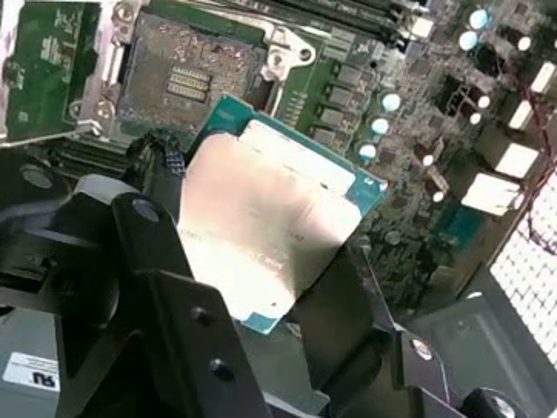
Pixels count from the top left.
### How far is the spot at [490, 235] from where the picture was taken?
Approximately 12.4 inches

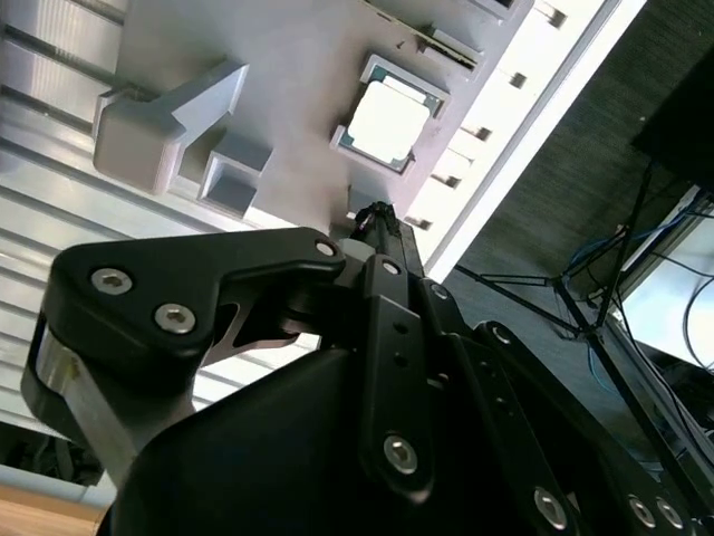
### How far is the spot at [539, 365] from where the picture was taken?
Approximately 4.6 inches

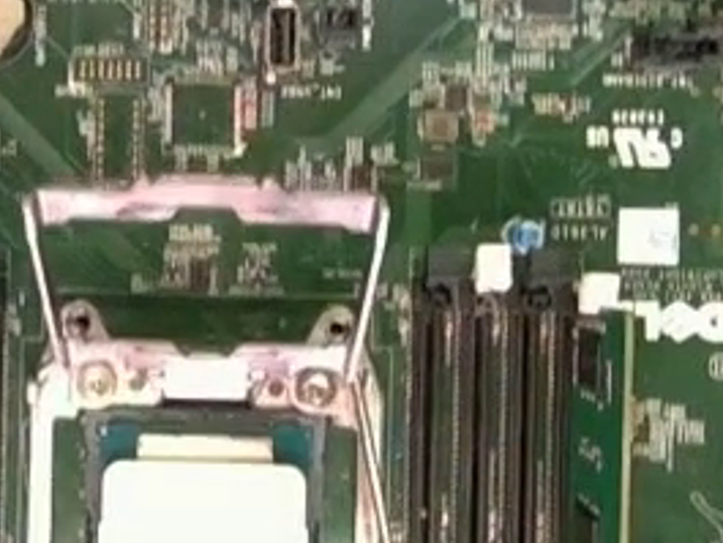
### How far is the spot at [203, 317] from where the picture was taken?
Approximately 9.3 inches

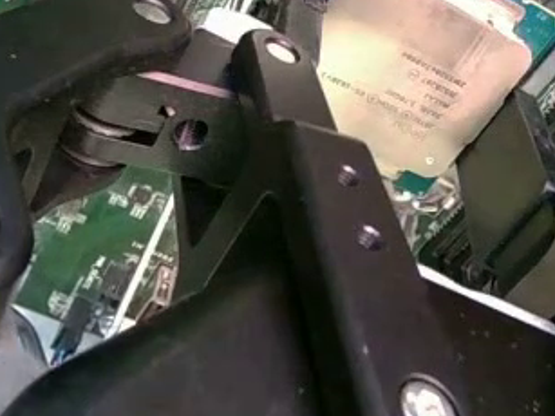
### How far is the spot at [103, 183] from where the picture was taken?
Approximately 4.3 inches

